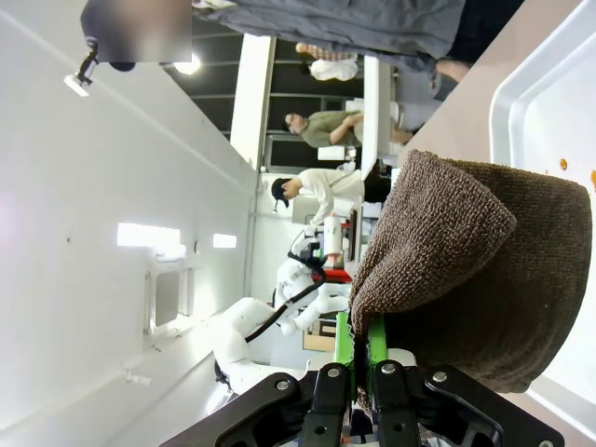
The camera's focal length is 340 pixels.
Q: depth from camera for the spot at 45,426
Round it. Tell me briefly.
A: About 5 feet.
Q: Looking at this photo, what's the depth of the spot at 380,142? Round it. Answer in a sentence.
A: I'd say 6 feet.
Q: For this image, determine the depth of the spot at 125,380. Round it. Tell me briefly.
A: About 8 feet.
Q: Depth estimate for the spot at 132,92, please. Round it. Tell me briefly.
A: Estimated at 8 feet.
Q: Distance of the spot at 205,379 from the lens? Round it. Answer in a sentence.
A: I'd say 13 feet.
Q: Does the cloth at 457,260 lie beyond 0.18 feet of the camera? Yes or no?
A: yes
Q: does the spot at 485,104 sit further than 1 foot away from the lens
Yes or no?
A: yes
